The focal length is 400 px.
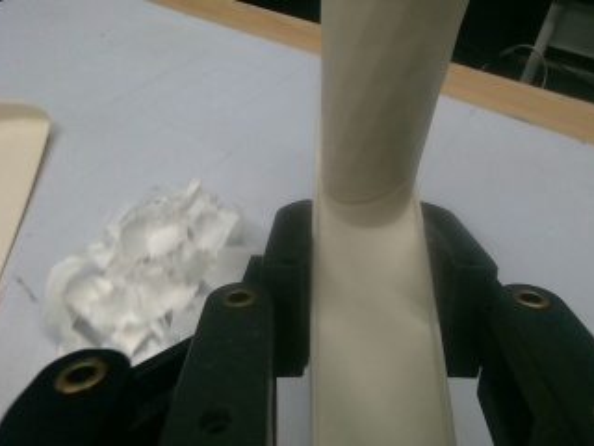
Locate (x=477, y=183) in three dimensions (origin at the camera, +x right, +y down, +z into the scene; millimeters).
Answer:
(115, -25, 248)

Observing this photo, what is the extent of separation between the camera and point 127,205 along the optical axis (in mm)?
247

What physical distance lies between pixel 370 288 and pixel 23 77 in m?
0.388

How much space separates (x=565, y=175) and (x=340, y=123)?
0.234 meters

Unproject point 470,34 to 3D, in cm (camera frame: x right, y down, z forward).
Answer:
(70.2, -76.1, 157.0)

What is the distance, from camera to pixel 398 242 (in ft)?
0.297

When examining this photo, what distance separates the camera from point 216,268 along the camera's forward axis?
19.6 cm

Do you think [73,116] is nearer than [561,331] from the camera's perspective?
No

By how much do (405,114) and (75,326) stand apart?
0.172 meters

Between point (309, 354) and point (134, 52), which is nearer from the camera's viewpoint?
point (309, 354)

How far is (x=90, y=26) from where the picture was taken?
1.382 ft

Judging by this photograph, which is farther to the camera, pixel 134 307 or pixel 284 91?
pixel 284 91

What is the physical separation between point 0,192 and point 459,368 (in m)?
0.282

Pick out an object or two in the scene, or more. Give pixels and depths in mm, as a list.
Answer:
- brush (381, 279): 85 mm

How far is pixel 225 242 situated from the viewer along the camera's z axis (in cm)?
19.5

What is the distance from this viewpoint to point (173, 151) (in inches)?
11.03

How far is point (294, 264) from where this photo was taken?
3.11 inches

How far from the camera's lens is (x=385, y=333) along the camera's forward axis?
7.7 centimetres
